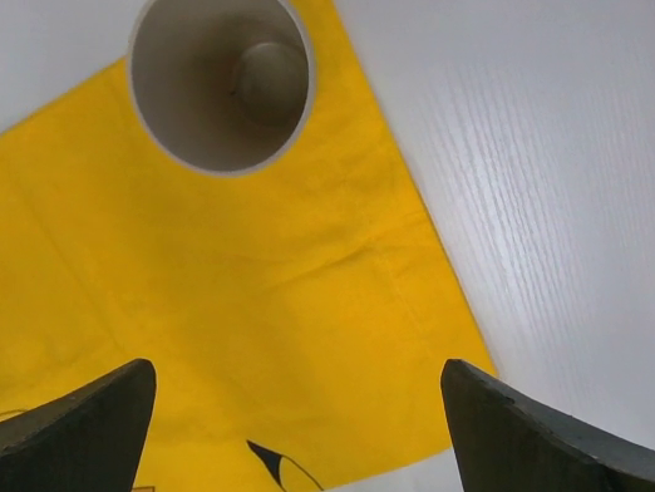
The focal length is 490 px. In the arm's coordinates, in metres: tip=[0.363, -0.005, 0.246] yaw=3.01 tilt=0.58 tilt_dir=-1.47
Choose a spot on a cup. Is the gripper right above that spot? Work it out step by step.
Cup: pixel (222, 80)
Where the gripper would land: (346, 232)
Offset right in the image: about -0.084 m
Offset up in the image: about 0.102 m
Image right, in the arm's axes = (cos(yaw), sin(yaw)) = (cos(3.01), sin(3.01)) = (-0.991, 0.131)
Image up, in the arm's axes = (-sin(yaw), cos(yaw)) = (-0.131, -0.991)
Move = offset right * image right + offset up * image up = -0.084 * (-0.991, 0.131) + 0.102 * (-0.131, -0.991) = (0.070, -0.112) m
Target = tip + move = (0.363, -0.005) + (0.070, -0.112) = (0.433, -0.117) m
Distance to move = sqrt(0.070^2 + (-0.112)^2) = 0.132 m
Lined up (within 0.02 m)? 0.132 >= 0.02, so no
